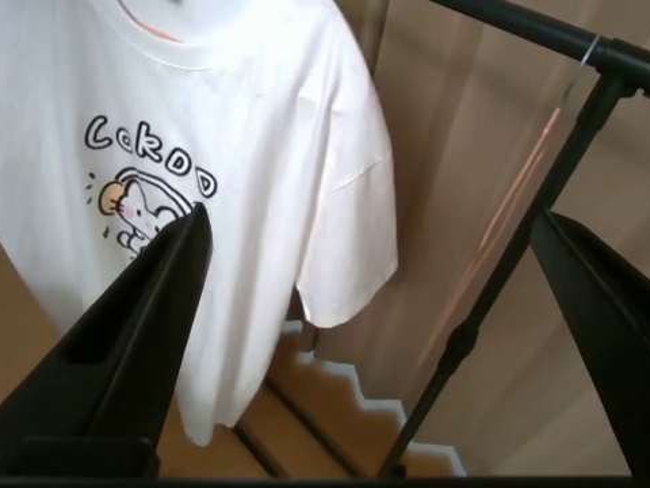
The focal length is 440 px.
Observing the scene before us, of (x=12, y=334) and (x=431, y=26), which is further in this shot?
(x=12, y=334)

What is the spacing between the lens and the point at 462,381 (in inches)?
42.41

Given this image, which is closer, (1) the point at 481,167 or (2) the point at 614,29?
(2) the point at 614,29

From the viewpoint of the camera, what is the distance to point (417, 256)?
0.992m

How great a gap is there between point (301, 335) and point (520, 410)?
0.727m

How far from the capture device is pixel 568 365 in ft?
2.801

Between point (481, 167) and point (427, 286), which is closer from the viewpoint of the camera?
point (481, 167)

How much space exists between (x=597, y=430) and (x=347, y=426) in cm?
69.2

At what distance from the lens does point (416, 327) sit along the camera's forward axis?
1.143 metres

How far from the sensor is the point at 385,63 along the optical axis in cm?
81.9

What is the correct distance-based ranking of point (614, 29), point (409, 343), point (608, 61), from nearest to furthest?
1. point (608, 61)
2. point (614, 29)
3. point (409, 343)

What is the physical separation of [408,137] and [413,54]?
0.161 meters

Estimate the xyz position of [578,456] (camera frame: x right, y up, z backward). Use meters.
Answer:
(0.556, -0.464, -0.927)

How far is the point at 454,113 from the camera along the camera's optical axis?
30.23 inches

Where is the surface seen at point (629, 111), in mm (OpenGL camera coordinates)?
(420, 182, -583)

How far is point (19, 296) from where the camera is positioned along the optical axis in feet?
4.825

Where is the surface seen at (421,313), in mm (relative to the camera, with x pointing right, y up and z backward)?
(248, -177, -1104)

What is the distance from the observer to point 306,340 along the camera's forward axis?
58.20 inches

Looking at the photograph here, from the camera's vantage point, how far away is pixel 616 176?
63.3 centimetres

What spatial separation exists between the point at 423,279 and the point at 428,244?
10.8 cm

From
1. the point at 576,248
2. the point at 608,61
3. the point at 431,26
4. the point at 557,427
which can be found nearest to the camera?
the point at 576,248

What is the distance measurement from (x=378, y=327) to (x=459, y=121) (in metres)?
0.642

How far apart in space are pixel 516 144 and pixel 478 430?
0.810m
